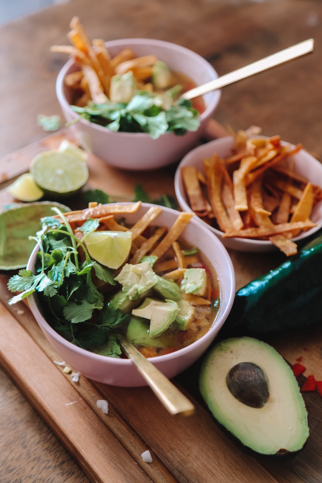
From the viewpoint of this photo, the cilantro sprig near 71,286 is 17.9 inches away.
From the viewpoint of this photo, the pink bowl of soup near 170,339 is 18.2 inches away.
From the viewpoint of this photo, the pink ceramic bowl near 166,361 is 17.2 inches away.
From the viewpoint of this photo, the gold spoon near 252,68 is 22.8 inches away.
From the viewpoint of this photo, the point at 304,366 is 19.8 inches away.
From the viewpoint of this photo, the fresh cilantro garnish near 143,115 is 23.1 inches away.
